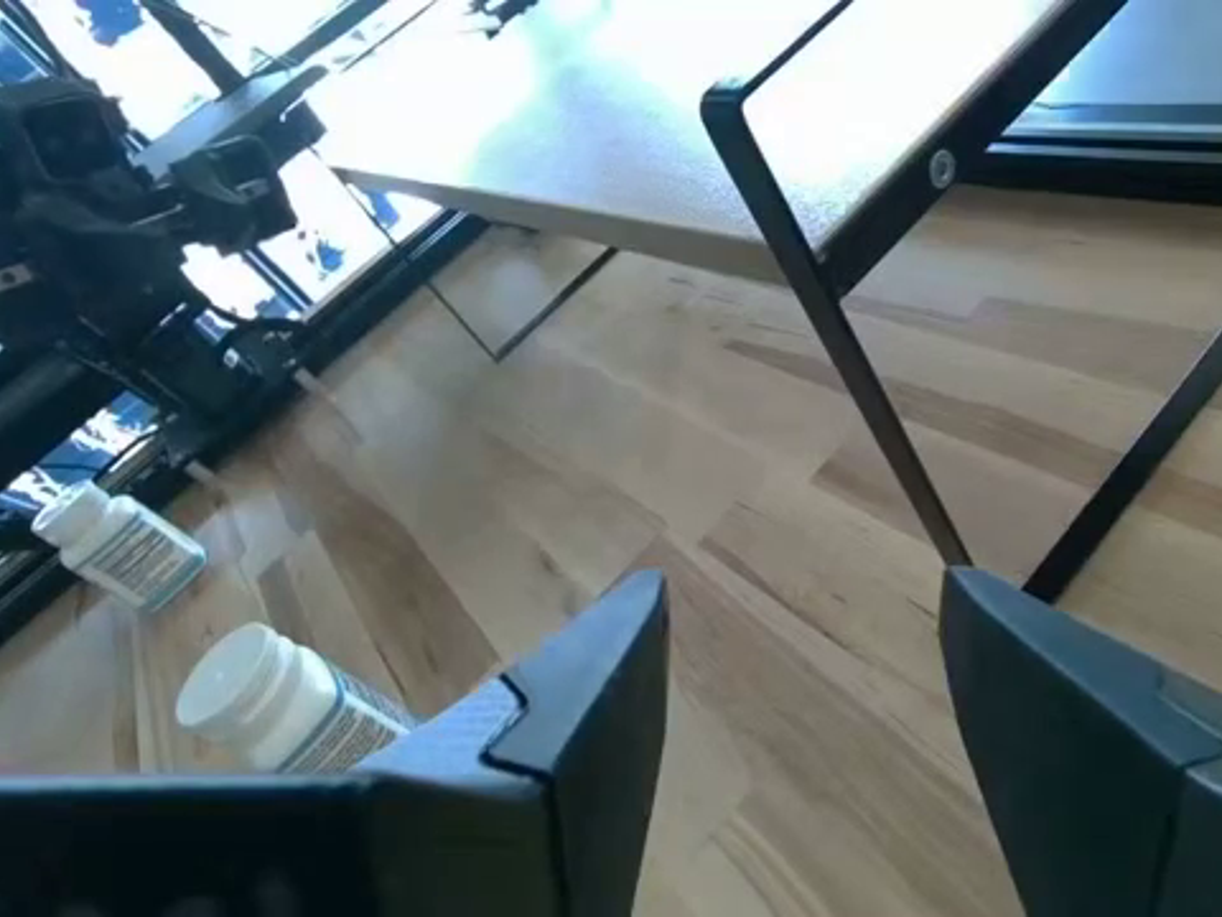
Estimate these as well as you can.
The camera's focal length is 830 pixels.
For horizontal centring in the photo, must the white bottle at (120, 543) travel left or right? right
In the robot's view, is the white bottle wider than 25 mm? Yes
